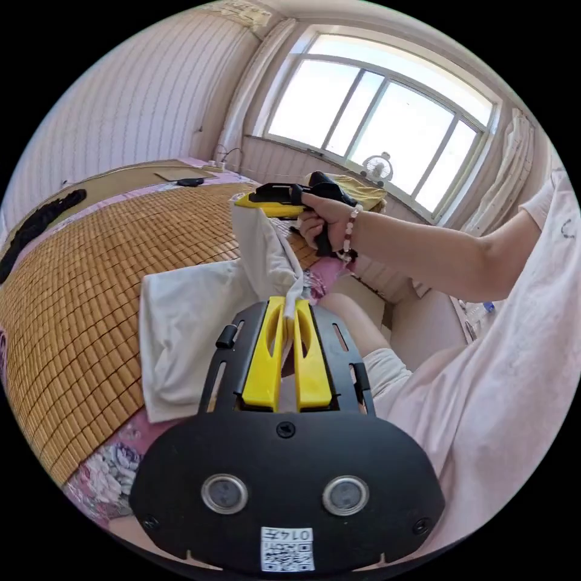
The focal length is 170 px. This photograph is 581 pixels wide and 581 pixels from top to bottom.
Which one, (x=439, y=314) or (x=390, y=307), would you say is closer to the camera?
(x=439, y=314)

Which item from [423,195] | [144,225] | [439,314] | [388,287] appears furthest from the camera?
[388,287]

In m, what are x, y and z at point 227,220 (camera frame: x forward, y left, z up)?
(0.666, 0.280, 0.326)

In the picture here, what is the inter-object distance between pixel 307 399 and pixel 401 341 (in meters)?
1.537

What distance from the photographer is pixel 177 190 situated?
0.734 metres

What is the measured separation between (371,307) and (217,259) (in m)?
1.648

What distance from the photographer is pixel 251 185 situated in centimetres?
115.9

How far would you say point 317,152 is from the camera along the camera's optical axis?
4.749ft

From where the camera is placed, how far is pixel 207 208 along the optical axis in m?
0.685

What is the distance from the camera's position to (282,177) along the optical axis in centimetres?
168.4

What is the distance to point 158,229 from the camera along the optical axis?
480mm

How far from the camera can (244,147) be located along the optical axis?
164.4 centimetres

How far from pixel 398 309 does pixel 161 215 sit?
212.5 centimetres

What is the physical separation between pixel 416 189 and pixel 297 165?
1277 millimetres

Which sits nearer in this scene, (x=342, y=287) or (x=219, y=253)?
(x=219, y=253)

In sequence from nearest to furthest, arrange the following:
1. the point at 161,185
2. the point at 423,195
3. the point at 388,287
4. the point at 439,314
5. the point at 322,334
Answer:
the point at 322,334 → the point at 161,185 → the point at 439,314 → the point at 423,195 → the point at 388,287

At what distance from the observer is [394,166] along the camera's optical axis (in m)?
1.207

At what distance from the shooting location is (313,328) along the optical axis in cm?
9.5

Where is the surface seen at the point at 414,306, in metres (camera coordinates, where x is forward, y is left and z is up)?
(1.392, -1.169, -0.099)

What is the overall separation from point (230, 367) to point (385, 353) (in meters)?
0.347

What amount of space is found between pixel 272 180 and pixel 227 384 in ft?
7.227

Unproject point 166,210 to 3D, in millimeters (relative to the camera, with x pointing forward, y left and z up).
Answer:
(570, 547, 371)

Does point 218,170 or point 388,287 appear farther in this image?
point 388,287
